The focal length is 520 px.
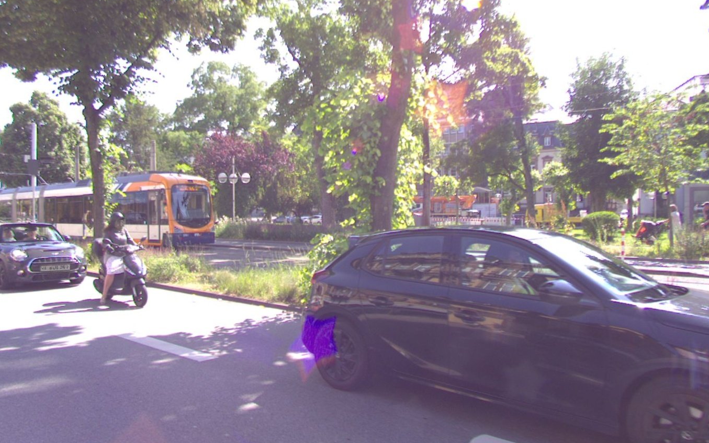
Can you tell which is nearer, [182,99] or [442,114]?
[442,114]

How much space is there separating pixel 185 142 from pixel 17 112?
2080 centimetres

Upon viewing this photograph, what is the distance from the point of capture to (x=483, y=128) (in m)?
42.0

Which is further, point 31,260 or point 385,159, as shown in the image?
point 31,260

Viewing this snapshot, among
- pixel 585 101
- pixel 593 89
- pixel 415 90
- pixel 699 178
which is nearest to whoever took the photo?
pixel 415 90

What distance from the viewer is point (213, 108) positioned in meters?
68.0

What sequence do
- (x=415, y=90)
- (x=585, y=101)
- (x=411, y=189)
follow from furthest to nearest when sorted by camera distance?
1. (x=585, y=101)
2. (x=411, y=189)
3. (x=415, y=90)

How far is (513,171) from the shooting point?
43.6 m

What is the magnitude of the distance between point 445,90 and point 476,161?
35594 mm

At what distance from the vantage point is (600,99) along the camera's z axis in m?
38.6

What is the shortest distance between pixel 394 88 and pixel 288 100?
2162 cm

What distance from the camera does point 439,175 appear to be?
30.6 ft

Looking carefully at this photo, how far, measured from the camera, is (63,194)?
27062 millimetres

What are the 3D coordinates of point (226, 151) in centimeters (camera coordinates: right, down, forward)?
(-942, -498, 3768)

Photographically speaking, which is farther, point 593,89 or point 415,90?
point 593,89

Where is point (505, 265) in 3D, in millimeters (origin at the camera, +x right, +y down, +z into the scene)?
(1343, 378, 4783)

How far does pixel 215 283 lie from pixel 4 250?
176 inches

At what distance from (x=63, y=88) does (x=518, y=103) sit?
40710 mm

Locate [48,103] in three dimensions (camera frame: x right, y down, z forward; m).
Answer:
(-35.58, -13.32, 58.21)

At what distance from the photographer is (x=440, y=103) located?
871cm

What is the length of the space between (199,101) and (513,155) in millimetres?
36979

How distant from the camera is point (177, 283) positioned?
1139 cm

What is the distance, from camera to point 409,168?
8.62 meters
